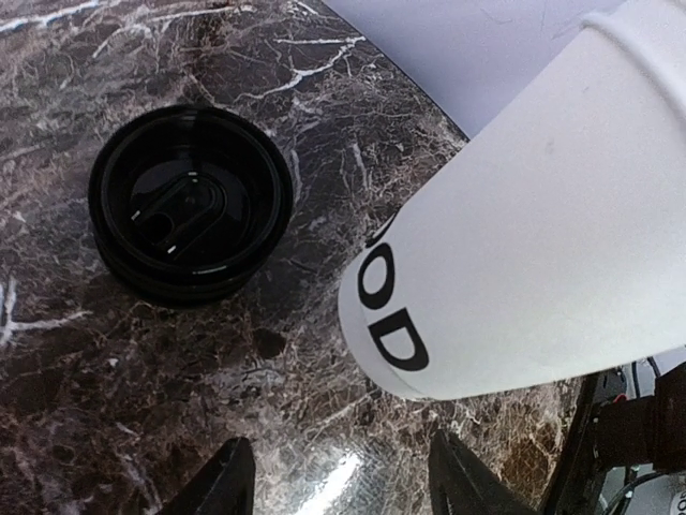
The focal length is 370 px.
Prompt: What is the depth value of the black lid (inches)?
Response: 6

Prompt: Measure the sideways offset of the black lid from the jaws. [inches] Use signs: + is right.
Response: -3

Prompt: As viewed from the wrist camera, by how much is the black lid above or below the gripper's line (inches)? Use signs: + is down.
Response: -2

